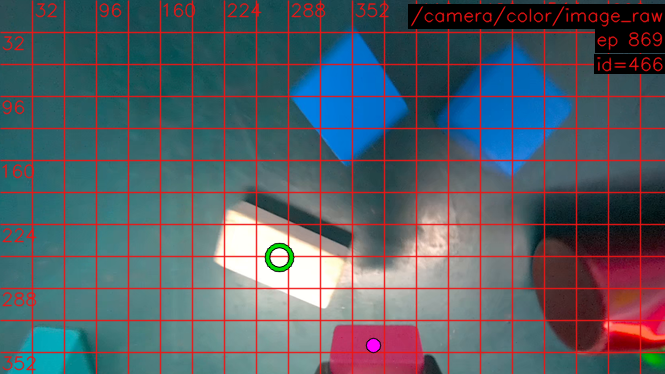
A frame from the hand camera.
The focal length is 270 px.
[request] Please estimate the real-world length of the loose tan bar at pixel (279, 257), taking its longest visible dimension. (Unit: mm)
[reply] It's 60 mm long.
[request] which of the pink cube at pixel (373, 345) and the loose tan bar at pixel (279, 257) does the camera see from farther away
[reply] The loose tan bar, it's more distant.
